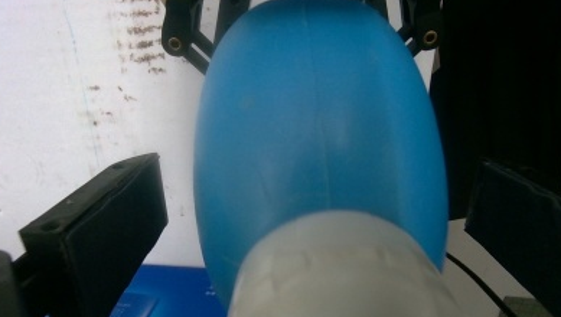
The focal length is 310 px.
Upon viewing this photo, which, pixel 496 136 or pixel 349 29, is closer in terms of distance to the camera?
pixel 349 29

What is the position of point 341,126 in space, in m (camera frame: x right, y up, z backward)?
(0.016, 0.008, -0.080)

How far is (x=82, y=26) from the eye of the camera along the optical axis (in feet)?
0.843

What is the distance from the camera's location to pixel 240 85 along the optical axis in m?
0.087

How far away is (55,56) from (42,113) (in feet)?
0.176

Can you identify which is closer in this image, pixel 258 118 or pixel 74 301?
pixel 74 301

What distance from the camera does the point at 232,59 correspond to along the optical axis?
0.092 metres

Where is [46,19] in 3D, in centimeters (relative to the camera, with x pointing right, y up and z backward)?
(-19.2, 11.5, -25.6)

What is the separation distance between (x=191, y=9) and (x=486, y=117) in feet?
1.272

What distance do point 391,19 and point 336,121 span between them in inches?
8.17

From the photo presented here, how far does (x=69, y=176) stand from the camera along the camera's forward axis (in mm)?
302

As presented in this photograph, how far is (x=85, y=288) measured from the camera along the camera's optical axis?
0.206 ft

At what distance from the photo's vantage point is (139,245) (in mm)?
81

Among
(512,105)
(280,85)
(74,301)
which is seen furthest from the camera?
(512,105)

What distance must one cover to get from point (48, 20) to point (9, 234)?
0.731 feet

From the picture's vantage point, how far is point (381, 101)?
0.083 metres

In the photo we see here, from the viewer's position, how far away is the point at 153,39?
0.845 ft
